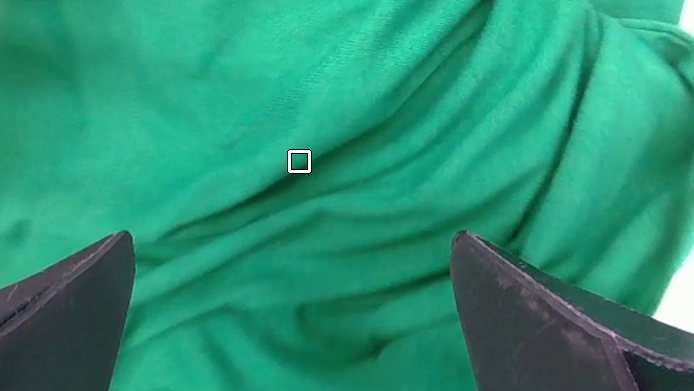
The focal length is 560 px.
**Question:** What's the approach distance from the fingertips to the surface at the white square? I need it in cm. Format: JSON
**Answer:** {"value_cm": 3.4}

